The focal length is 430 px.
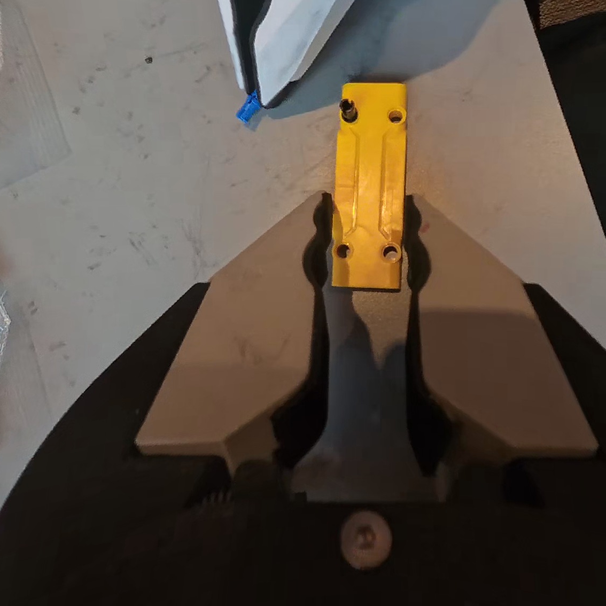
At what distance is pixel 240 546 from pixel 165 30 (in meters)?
0.181

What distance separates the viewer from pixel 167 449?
71mm

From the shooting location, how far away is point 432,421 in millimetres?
72

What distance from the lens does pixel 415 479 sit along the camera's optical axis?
0.492ft

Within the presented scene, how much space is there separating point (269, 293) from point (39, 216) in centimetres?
12.9

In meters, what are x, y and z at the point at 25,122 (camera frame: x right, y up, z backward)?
(-0.106, 0.073, -0.180)

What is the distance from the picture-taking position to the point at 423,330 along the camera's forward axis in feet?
0.268

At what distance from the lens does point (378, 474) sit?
0.153 m

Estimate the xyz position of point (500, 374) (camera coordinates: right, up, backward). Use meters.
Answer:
(0.035, -0.012, -0.072)

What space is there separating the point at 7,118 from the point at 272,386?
175mm

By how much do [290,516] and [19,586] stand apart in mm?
31

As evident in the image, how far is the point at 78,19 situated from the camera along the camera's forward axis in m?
0.174

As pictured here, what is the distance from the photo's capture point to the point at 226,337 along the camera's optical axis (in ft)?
0.282

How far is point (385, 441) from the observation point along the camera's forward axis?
152mm

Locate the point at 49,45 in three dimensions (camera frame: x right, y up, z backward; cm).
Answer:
(-9.9, 10.4, -17.7)

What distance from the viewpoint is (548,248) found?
0.137 meters
